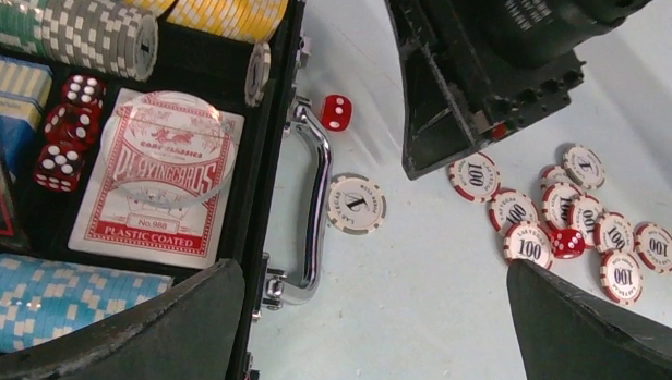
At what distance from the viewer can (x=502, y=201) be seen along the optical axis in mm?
321

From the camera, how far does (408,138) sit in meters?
0.26

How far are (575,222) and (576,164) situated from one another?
5.3 centimetres

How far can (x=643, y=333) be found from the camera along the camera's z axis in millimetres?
80

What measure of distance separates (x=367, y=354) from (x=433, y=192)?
11.7cm

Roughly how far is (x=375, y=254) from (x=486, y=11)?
152 mm

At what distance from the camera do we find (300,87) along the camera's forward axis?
0.32m

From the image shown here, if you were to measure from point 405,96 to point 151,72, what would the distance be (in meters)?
0.15

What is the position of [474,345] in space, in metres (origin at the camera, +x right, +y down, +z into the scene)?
(0.085, 0.095, 0.276)

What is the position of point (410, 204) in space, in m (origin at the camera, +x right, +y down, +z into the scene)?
(0.050, 0.010, 0.305)

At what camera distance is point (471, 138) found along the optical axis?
0.21 m

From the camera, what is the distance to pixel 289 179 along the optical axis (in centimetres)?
29.2

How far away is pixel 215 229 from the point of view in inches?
9.54

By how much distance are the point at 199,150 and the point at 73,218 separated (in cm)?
6.6

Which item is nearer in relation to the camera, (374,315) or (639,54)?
(374,315)

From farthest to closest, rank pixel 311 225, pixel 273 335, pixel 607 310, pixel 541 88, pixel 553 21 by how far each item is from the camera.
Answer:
pixel 311 225 → pixel 273 335 → pixel 541 88 → pixel 553 21 → pixel 607 310

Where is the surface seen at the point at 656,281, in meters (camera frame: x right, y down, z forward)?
(0.243, 0.069, 0.330)

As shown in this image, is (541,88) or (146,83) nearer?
(541,88)

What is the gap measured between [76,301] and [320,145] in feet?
0.51

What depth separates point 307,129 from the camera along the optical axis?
27.7cm

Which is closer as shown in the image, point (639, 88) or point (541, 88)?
point (541, 88)

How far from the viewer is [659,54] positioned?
0.44 metres

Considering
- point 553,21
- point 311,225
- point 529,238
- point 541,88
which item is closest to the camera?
point 553,21
